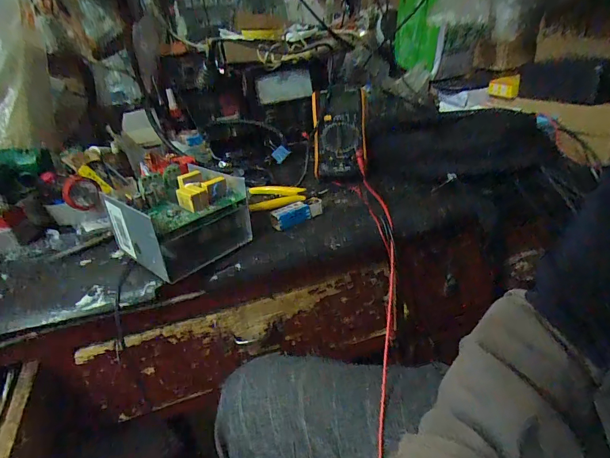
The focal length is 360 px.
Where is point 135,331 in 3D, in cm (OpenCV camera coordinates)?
(-18.9, 11.4, 39.7)

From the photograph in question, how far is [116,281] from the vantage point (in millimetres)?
379

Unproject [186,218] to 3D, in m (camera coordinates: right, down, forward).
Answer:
(-0.115, -0.010, 0.346)

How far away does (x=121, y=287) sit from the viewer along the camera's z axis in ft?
1.220

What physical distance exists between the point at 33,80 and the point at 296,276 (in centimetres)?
63.3

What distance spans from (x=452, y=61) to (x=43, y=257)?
2.382 ft

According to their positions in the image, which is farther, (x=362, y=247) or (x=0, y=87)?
(x=0, y=87)

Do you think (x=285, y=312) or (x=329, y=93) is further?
(x=329, y=93)

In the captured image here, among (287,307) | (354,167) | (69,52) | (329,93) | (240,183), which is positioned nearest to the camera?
(240,183)

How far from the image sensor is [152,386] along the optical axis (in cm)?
42.5

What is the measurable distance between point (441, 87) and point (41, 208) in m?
0.719

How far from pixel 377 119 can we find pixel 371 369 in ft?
1.232

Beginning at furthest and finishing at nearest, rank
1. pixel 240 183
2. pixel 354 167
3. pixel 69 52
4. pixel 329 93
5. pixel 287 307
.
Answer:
1. pixel 69 52
2. pixel 329 93
3. pixel 354 167
4. pixel 287 307
5. pixel 240 183

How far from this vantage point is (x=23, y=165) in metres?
0.567

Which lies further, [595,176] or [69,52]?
[69,52]

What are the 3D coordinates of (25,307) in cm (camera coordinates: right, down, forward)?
(-28.4, 8.0, 36.1)

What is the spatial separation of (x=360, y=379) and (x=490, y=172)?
1.099 feet

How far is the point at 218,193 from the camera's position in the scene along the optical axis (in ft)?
1.234

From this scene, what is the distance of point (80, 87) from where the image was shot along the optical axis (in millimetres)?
775

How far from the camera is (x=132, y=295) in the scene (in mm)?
367

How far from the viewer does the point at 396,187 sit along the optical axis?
50.6cm

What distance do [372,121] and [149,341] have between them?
0.441 metres

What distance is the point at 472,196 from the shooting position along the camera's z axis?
504 mm
